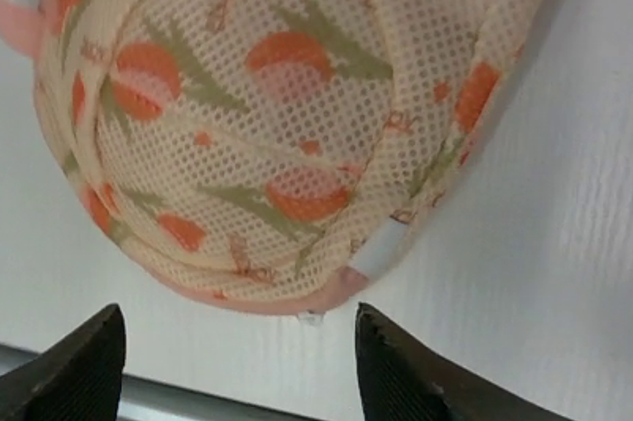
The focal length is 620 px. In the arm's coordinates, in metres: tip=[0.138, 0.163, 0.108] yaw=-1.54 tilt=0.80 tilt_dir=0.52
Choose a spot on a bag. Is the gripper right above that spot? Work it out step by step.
Bag: at (273, 43)
Going straight down, the gripper lands at: (334, 258)
Error right in the picture ≈ -0.016 m
Error up in the picture ≈ 0.073 m
Picture right, in the arm's axes = (cos(yaw), sin(yaw)) = (cos(-1.54), sin(-1.54)) = (0.031, -1.000)
Picture up, in the arm's axes = (-sin(yaw), cos(yaw)) = (1.000, 0.031)
Move = error right × picture right + error up × picture up = -0.016 × (0.031, -1.000) + 0.073 × (1.000, 0.031) = (0.073, 0.018) m
New position = tip + move = (0.138, 0.163) + (0.073, 0.018) = (0.211, 0.181) m
Length of the move = √(0.073² + 0.018²) = 0.075 m
Lined up (within 0.02 m)? 0.075 ≥ 0.02, so no
